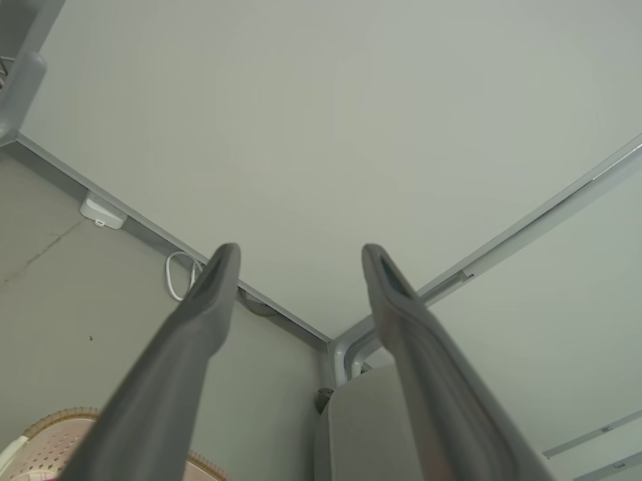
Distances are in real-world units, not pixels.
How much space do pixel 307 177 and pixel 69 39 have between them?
50.2 centimetres

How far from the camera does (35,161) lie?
0.699m

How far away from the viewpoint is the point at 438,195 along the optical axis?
2.444 ft

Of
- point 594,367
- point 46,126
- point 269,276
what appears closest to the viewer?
point 46,126

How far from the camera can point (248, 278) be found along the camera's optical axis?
2.761ft

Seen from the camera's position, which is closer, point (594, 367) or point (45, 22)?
point (45, 22)

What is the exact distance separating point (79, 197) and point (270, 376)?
62.9 cm

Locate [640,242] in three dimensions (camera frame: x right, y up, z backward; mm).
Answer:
(828, -5, -835)

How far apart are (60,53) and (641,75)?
1.107 metres

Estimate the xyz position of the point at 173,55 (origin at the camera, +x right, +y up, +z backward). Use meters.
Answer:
(-0.265, 0.335, -0.565)

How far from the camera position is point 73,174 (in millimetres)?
671

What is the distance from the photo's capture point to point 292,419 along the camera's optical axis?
2.598 ft

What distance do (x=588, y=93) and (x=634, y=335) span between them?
0.867 meters

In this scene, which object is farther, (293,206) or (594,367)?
(594,367)

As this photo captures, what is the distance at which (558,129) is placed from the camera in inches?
26.46

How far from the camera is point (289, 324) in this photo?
3.354 feet

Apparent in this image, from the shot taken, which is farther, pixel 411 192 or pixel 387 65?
pixel 411 192

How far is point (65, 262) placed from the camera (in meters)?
0.614

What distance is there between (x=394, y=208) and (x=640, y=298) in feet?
2.722

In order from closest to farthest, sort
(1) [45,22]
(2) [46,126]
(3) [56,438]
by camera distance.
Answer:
(3) [56,438], (1) [45,22], (2) [46,126]

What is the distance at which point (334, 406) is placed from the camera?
0.723m

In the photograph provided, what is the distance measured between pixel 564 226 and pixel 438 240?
12.22 inches

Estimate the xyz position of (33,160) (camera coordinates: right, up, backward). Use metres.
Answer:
(-0.653, 0.181, -0.699)
